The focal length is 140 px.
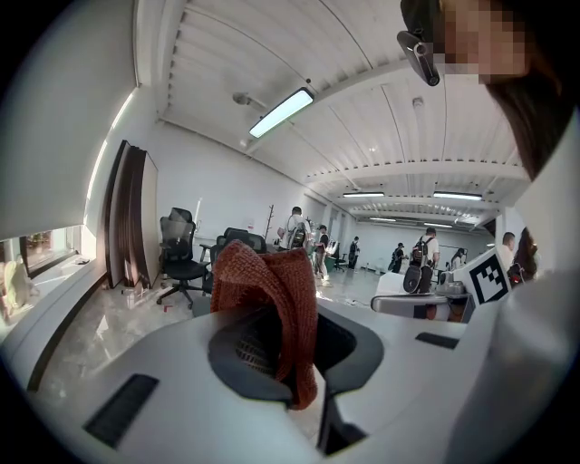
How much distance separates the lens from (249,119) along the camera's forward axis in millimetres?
1933

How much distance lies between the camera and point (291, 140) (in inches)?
94.13

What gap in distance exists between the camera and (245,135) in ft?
7.916

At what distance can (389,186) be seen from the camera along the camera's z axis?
317.4 centimetres

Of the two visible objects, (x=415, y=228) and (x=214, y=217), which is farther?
(x=415, y=228)

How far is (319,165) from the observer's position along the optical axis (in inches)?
123.77

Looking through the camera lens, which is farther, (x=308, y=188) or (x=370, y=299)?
(x=308, y=188)

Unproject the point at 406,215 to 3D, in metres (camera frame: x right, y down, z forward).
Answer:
(4.356, -0.601, 4.245)

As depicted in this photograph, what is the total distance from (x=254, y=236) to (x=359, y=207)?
4.929 metres

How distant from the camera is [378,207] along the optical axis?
4.687 m

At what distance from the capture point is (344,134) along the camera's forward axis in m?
1.930

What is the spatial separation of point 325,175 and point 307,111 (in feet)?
6.539

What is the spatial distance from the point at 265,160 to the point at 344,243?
404.0cm

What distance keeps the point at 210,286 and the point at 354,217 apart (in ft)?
18.220

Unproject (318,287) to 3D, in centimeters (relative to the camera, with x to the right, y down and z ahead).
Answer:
(64.0, 131.0, 299.2)

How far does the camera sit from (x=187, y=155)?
6.744 ft

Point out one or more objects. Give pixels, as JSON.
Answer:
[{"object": "cloth", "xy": [267, 288]}]
